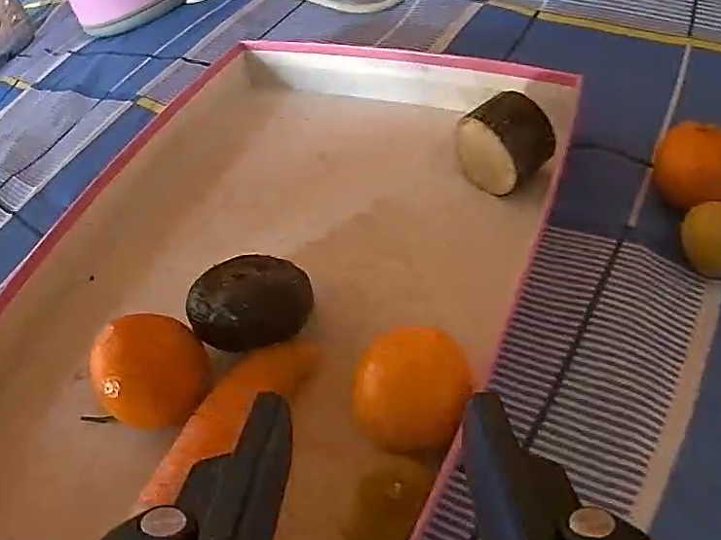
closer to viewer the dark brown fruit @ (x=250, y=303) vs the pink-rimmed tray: the dark brown fruit
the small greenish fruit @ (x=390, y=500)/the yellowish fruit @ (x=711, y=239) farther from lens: the yellowish fruit
